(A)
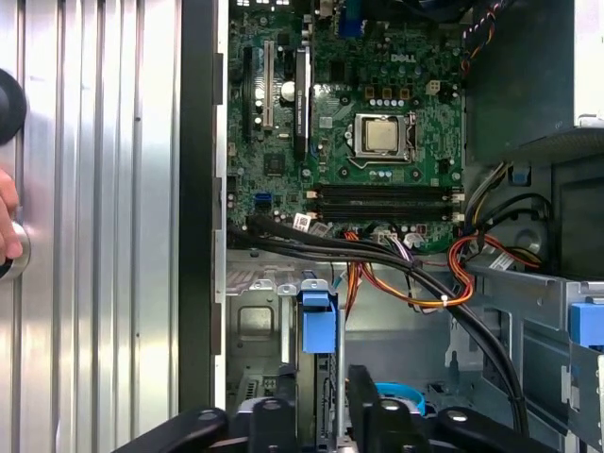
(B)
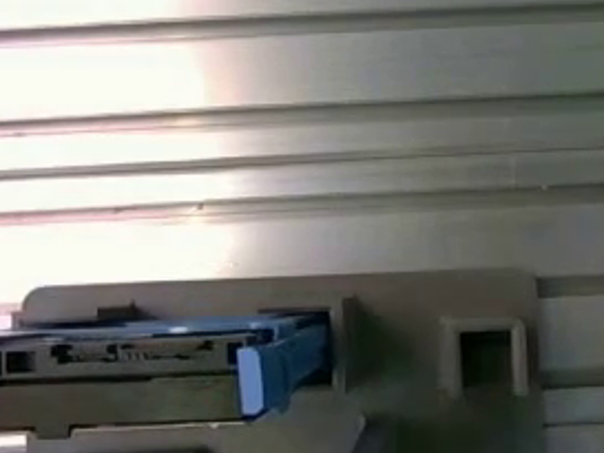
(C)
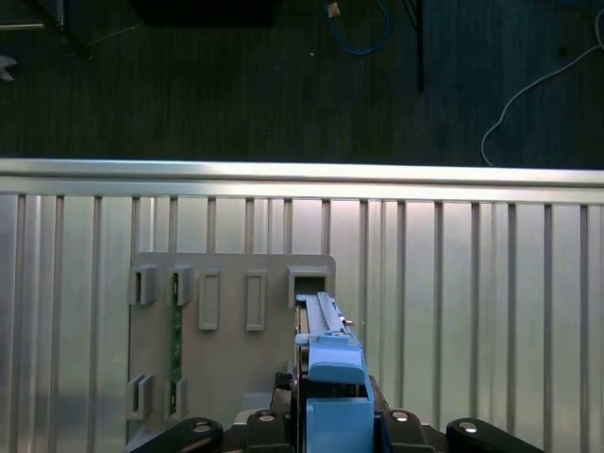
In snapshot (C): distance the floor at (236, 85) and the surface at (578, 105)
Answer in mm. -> The actual distance between the floor at (236, 85) and the surface at (578, 105) is close to 1157 millimetres.
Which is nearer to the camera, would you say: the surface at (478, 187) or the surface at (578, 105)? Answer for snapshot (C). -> Looking at the surface at (478, 187) and the surface at (578, 105), what sits nearer the lens is the surface at (478, 187).
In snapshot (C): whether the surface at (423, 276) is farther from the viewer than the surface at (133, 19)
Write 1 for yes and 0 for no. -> 0
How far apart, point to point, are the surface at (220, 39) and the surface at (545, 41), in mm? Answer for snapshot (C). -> The actual distance between the surface at (220, 39) and the surface at (545, 41) is close to 1104 millimetres.
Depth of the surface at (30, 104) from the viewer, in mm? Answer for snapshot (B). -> The camera is separated from the surface at (30, 104) by 406 millimetres.
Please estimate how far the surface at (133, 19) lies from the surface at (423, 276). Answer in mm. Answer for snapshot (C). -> The 3D distance between the surface at (133, 19) and the surface at (423, 276) comes to 1304 millimetres.
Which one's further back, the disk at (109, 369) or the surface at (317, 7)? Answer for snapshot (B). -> Of the disk at (109, 369) and the surface at (317, 7), the more remote from the camera is the surface at (317, 7).
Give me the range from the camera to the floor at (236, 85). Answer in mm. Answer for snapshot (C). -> Seen from the camera, the floor at (236, 85) lies at a depth of 1219 millimetres.
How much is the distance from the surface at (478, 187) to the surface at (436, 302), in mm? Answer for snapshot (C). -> The surface at (478, 187) and the surface at (436, 302) are 130 millimetres apart.
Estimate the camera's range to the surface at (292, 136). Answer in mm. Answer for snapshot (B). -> Relative to the camera, the surface at (292, 136) sits at a depth of 387 millimetres.
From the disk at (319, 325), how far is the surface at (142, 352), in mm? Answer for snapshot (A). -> The direct distance between the disk at (319, 325) and the surface at (142, 352) works out to 240 millimetres.
